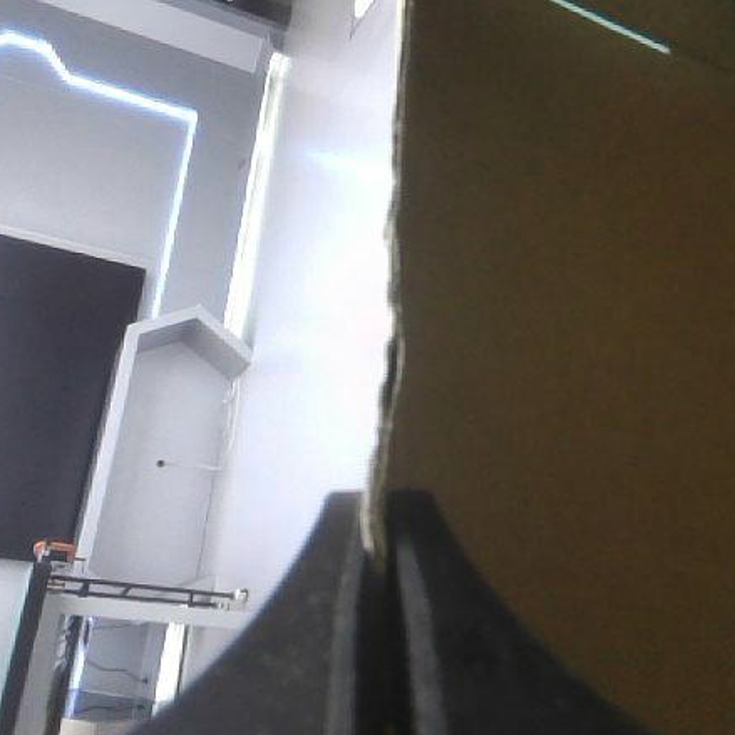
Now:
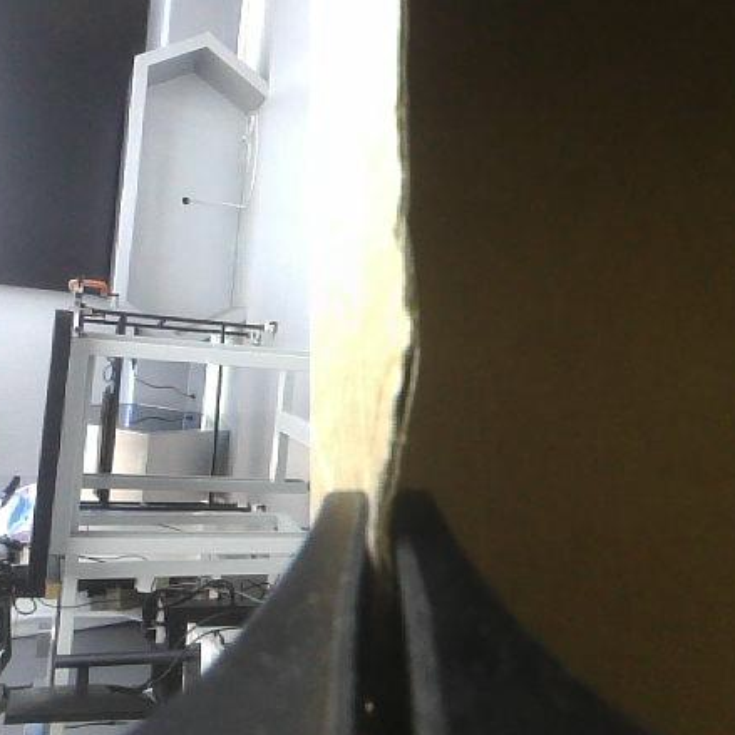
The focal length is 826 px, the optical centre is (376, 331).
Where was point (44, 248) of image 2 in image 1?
[9, 513]
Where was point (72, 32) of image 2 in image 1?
[66, 306]
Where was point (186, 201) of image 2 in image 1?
[161, 464]
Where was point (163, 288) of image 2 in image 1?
[128, 556]
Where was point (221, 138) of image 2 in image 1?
[201, 403]
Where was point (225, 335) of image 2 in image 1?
[191, 605]
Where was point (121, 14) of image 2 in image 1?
[115, 289]
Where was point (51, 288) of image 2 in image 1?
[9, 557]
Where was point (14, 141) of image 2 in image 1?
out of view
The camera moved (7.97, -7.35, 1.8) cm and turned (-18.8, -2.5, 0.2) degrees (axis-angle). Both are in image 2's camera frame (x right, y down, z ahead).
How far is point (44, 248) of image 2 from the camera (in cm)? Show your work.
Match in image 1: (9, 513)
Lens distortion: small
With the camera's turn undone = (9, 513) rotated by (18.8, 2.5, -0.2) degrees = (58, 239)
Disparity in x = 58 − 44 = 14 px
Pixels from centre = 58 − 376 = -318 px
Depth = (focal length × move right − pixels from centre × move ahead) / disparity = (826 × 7.97 − (-318) × 1.8) / 14 = (6583.22 − (-572.4)) / 14 = 7155.62 / 14 = 511.1 cm
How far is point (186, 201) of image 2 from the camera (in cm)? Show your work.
Match in image 1: (161, 464)
Lens distortion: small
With the camera's turn undone = (161, 464) rotated by (18.8, 2.5, -0.2) degrees = (199, 191)
Disparity in x = 199 − 186 = 13 px
Pixels from centre = 199 − 376 = -177 px
Depth = (focal length × move right − pixels from centre × move ahead) / disparity = (826 × 7.97 − (-177) × 1.8) / 13 = (6583.22 − (-318.6)) / 13 = 6901.82 / 13 = 530.9 cm
